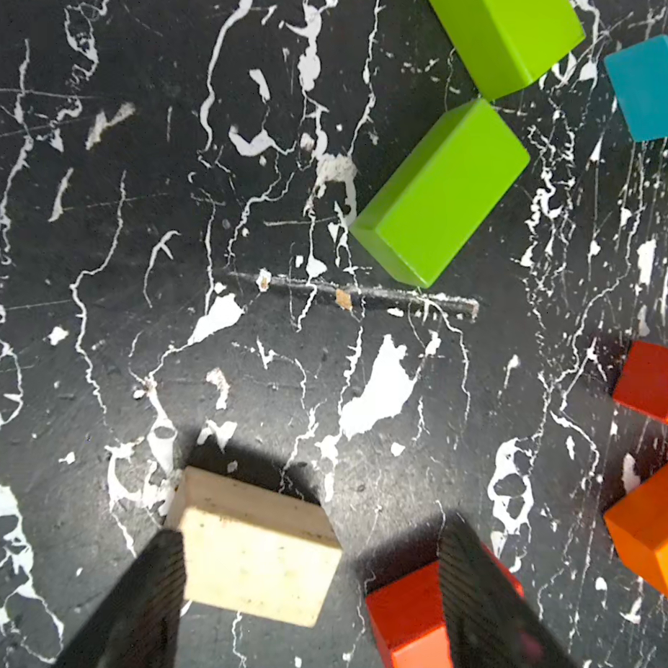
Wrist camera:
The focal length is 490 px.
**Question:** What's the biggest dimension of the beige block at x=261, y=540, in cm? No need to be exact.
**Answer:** 6

